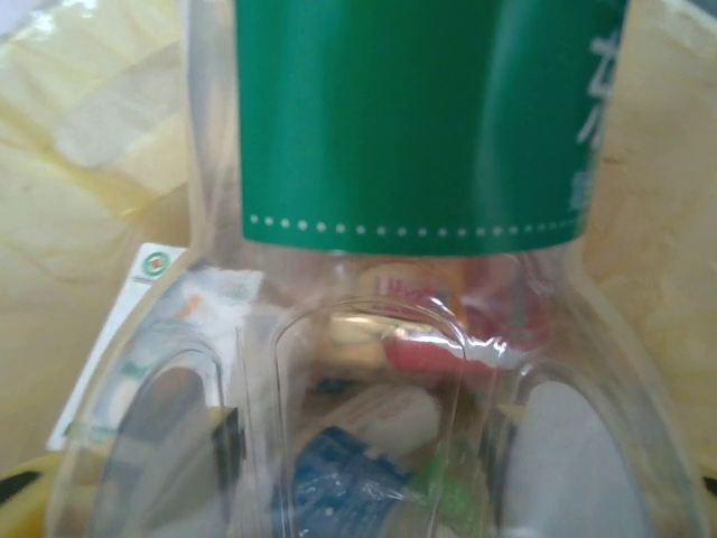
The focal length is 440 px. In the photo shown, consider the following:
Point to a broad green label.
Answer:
[415,112]

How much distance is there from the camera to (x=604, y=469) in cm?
7.0

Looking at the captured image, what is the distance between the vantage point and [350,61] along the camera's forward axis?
107 millimetres

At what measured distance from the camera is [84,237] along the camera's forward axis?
185 mm

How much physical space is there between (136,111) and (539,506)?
0.592 ft

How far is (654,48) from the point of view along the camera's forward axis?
0.11 m

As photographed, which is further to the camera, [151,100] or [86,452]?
[151,100]

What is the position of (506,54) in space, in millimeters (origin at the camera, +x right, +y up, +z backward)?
(37, 53, -107)

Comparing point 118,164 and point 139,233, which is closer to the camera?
point 118,164

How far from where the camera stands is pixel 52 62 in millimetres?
138

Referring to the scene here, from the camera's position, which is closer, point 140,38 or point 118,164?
point 140,38

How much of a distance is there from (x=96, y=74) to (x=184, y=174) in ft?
0.20

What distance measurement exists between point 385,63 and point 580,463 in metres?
0.09

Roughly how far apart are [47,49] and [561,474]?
176 mm

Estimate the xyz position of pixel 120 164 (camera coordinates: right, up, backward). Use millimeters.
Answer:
(-98, 43, -181)

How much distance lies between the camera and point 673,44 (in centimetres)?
10.3

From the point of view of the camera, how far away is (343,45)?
106mm

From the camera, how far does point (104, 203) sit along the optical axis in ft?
0.61
